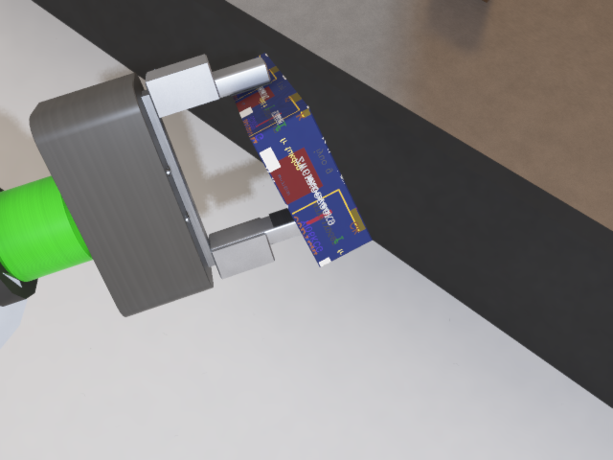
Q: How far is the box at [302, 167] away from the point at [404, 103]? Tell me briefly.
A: Somewhere around 153.7 centimetres.
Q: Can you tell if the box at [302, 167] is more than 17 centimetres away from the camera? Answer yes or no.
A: yes
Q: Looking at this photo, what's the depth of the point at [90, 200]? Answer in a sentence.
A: I'd estimate 38.2 centimetres.
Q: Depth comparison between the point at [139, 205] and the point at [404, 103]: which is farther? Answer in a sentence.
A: The point at [404, 103] is deeper.
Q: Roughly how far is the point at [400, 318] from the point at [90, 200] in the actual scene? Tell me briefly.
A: Close to 39.9 centimetres.
